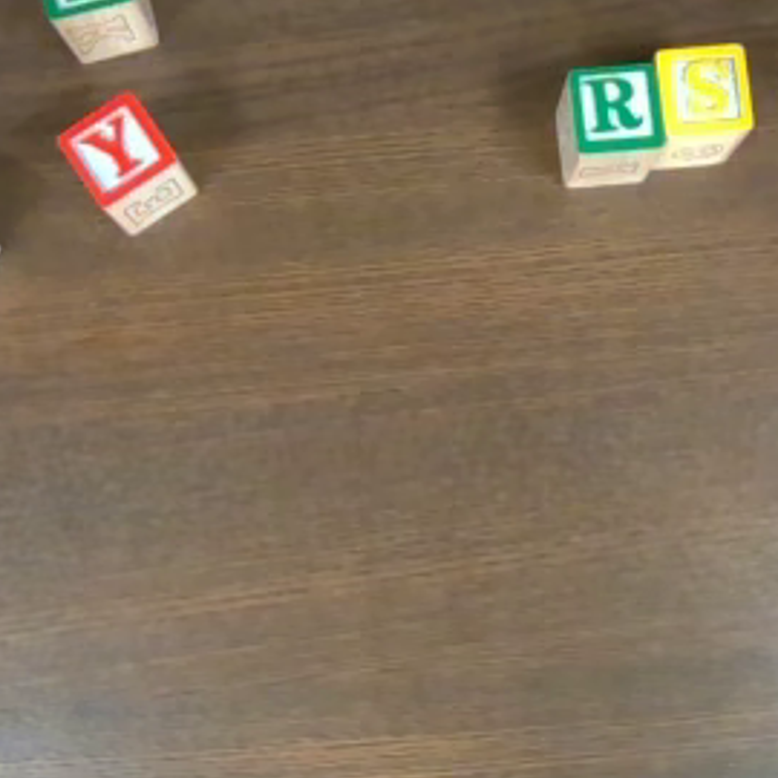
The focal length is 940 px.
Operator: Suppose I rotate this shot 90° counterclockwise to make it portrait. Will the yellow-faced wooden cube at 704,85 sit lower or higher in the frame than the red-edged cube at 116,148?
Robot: higher
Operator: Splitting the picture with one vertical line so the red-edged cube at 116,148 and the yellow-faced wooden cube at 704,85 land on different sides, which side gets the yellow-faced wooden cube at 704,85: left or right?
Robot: right
